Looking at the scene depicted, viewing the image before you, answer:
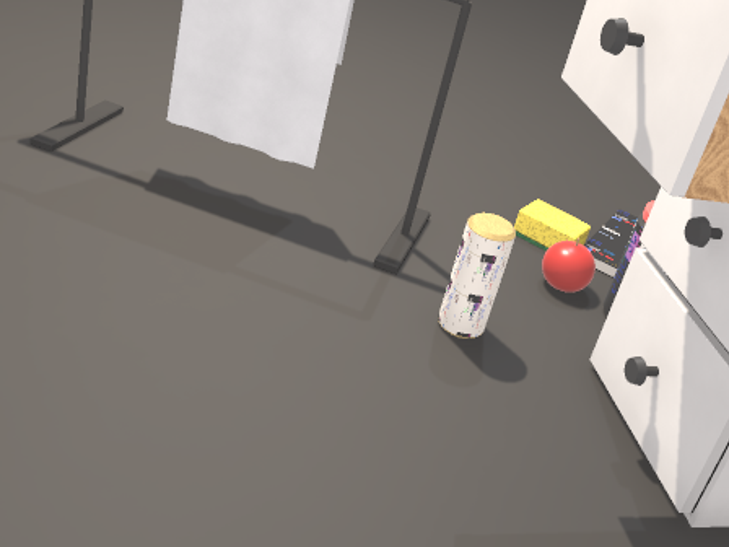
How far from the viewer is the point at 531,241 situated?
1.171m

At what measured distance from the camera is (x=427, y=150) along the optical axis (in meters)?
1.031

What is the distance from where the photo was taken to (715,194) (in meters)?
0.593

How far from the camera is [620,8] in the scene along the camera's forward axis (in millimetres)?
661

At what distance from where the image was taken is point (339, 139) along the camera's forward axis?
4.342ft

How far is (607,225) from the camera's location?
1234mm

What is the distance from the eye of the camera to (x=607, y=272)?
1.144 meters

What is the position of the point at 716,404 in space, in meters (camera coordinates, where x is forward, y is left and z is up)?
(0.744, -0.304, -0.113)

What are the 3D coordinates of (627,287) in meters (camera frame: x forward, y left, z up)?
(0.893, -0.273, -0.015)

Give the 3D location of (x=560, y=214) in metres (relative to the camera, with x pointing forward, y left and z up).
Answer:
(1.179, -0.270, 0.081)

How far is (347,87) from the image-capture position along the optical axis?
4.961ft

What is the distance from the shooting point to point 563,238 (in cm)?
113.9

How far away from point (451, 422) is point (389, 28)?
1218 millimetres
